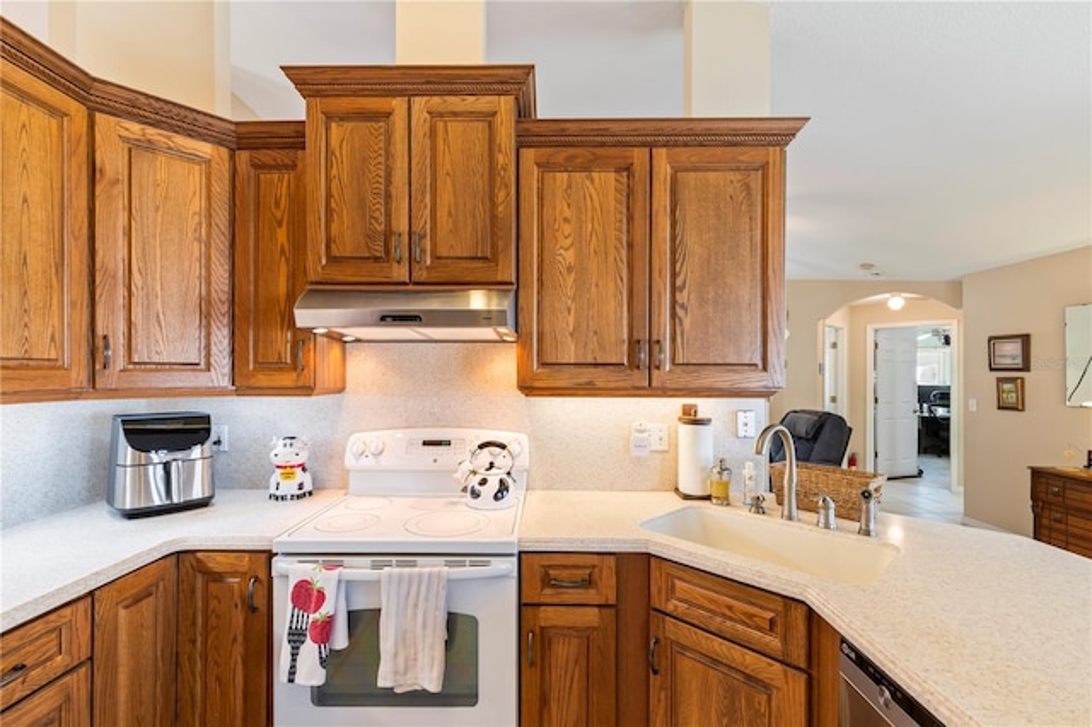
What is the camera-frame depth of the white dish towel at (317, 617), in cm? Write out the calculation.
Opposite edges: (322, 564), (309, 687)
Actual size across the view ≈ 35.6 cm
Apparent size = sqrt((322 - 309)^2 + (687 - 564)^2) = 124 px
Focal length ≈ 490 px
Distance from the camera = focal length * actual size / apparent size = 490 * 35.6 / 124 = 140.7 cm
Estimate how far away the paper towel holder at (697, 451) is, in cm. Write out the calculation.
Opposite edges: (696, 404), (694, 499)
Actual size across the view ≈ 37.1 cm
Apparent size = sqrt((696 - 694)^2 + (499 - 404)^2) = 95 px
Distance from the camera = focal length * actual size / apparent size = 490 * 37.1 / 95 = 191.4 cm
